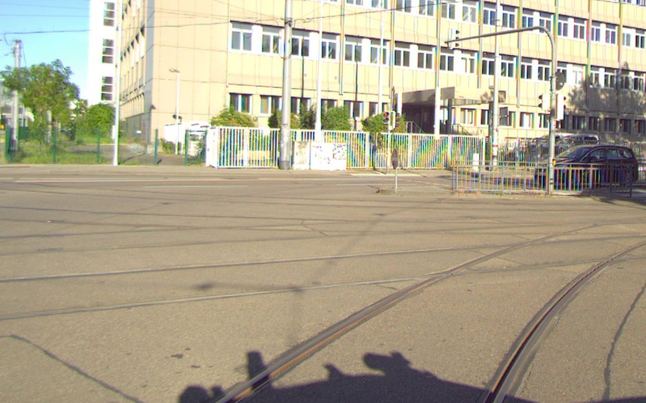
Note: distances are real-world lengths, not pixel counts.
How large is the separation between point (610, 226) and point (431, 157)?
2398 cm

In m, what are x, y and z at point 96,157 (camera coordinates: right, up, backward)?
(-10.43, 2.06, -29.99)

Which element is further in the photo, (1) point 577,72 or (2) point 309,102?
(1) point 577,72

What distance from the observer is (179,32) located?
45.0 metres

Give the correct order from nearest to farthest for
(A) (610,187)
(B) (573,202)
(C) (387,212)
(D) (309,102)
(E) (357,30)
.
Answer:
(C) (387,212), (B) (573,202), (A) (610,187), (D) (309,102), (E) (357,30)

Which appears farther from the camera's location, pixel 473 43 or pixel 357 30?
pixel 473 43

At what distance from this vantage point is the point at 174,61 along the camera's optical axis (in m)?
45.1

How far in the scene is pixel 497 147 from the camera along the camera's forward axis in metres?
36.0

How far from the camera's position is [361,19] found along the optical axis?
50.2 meters

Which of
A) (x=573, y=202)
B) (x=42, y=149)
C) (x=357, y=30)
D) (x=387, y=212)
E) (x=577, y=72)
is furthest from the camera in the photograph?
(x=577, y=72)

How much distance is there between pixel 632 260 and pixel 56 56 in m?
32.2

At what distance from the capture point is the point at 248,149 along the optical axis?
34836 mm

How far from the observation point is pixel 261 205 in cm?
1293

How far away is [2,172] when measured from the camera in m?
21.0

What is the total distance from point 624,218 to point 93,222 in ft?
32.9

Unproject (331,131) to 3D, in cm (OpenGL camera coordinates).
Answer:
(57, 420, -3773)

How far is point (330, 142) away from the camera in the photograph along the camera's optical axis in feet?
103

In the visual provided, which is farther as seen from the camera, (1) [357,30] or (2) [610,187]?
(1) [357,30]

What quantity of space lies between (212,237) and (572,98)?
58.4 m

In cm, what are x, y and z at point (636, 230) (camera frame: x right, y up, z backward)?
(565, -53, -1036)

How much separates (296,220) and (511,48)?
167 ft

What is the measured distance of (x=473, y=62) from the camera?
54991 millimetres

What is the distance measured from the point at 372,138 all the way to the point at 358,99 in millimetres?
13841
